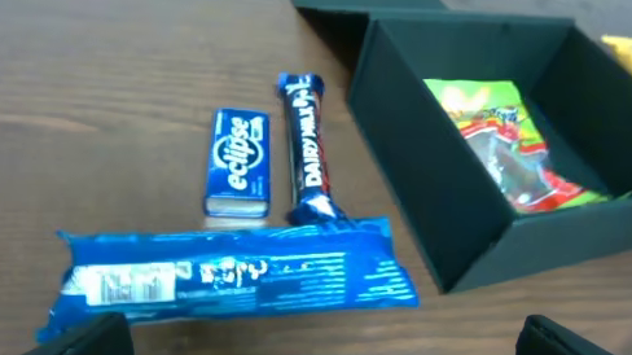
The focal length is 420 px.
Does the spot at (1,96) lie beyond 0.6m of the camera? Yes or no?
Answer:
no
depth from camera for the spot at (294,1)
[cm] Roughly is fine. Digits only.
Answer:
46
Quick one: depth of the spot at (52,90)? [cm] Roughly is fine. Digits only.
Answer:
31
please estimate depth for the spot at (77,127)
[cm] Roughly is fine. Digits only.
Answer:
29
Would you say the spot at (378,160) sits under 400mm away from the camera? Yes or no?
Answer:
yes
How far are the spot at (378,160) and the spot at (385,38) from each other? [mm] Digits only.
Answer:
87
